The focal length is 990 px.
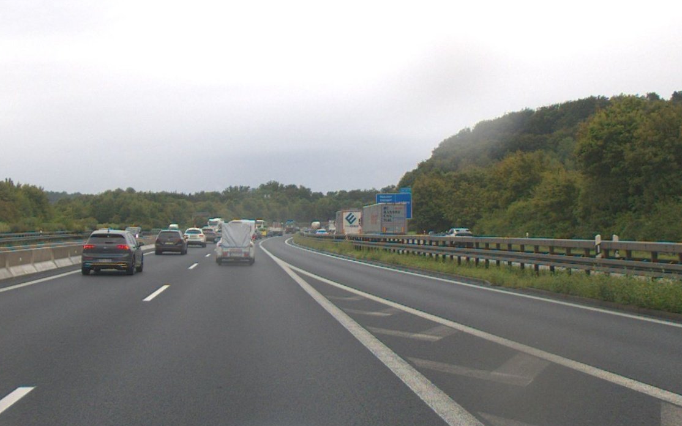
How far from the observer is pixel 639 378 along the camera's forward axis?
10.8 m

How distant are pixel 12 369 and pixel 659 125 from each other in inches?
2245

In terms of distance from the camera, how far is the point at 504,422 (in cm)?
816

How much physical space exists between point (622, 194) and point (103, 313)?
5430 cm

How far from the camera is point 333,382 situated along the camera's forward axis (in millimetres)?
10033

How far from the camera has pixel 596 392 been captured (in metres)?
9.79

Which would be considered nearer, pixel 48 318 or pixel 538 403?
pixel 538 403

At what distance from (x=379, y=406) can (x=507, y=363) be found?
3.36m

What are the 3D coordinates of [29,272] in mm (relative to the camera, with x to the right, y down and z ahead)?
(-9821, 1795, 30493)

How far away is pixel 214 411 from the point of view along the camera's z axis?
8420mm

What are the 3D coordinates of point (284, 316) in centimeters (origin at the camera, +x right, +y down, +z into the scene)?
(-102, 179, 1795)

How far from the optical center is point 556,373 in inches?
428

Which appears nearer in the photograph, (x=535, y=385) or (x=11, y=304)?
(x=535, y=385)

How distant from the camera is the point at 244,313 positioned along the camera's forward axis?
59.9ft

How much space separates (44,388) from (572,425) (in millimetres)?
4867

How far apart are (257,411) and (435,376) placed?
2.82 metres

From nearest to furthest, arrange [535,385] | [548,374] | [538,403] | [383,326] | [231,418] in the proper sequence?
[231,418] < [538,403] < [535,385] < [548,374] < [383,326]

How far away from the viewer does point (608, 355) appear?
12.8 metres

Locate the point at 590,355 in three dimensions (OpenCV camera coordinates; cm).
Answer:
(306, 168, 1245)

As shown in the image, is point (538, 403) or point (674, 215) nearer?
point (538, 403)

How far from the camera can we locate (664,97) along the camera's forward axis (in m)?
68.2

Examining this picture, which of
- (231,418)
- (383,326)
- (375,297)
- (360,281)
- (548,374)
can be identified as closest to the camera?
(231,418)

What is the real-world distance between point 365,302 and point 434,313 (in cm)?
276
